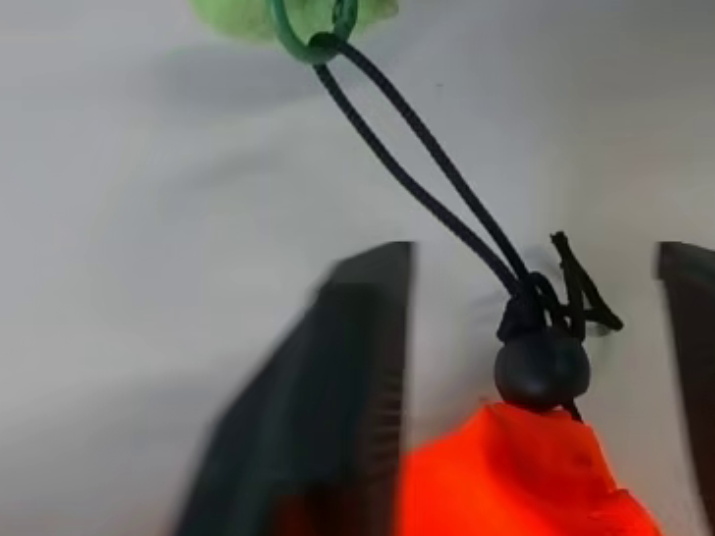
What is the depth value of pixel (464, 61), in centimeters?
18.7cm
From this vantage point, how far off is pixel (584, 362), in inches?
5.3in
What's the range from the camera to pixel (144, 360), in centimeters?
15.0cm
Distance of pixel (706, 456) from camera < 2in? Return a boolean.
False
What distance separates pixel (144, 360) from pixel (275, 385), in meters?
0.078m
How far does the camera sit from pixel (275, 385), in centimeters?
7.9cm
